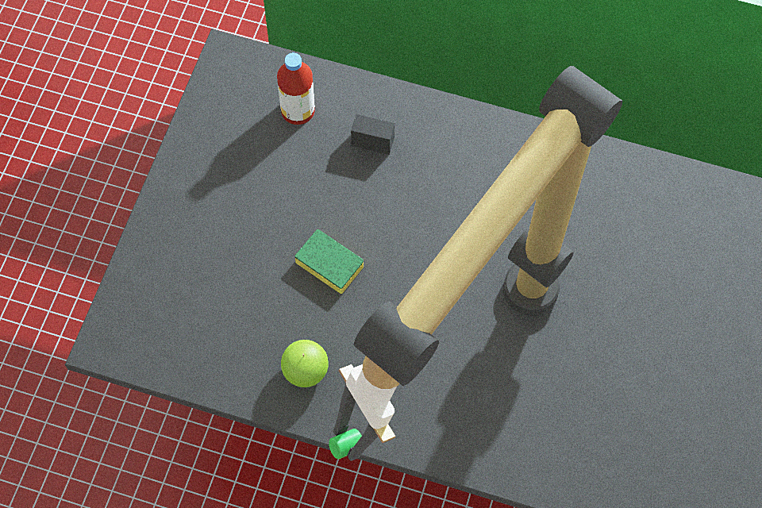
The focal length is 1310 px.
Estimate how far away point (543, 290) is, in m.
2.344
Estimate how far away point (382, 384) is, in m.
1.763
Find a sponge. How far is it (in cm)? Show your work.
Pixel: (329, 261)
Edges: (304, 244), (354, 278)
Apparent size = √((354 − 304)² + (278 − 244)²) = 60 px
Physical size ≈ 11.3 cm
Depth = focal length × physical size / apparent size = 1310 × 11.3 / 60 = 246.7 cm
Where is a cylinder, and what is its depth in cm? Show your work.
Pixel: (344, 443)
Edges: (330, 450), (359, 438)
Apparent size = √((359 − 330)² + (450 − 438)²) = 31 px
Physical size ≈ 4.6 cm
Depth = focal length × physical size / apparent size = 1310 × 4.6 / 31 = 194.4 cm
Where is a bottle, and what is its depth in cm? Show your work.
Pixel: (295, 90)
Edges: (278, 90), (312, 87)
Apparent size = √((312 − 278)² + (90 − 87)²) = 34 px
Physical size ≈ 6.4 cm
Depth = focal length × physical size / apparent size = 1310 × 6.4 / 34 = 246.6 cm
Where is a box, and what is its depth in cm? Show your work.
Pixel: (372, 134)
Edges: (352, 129), (393, 139)
Apparent size = √((393 − 352)² + (139 − 129)²) = 42 px
Physical size ≈ 8.0 cm
Depth = focal length × physical size / apparent size = 1310 × 8.0 / 42 = 249.5 cm
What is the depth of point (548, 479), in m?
2.263
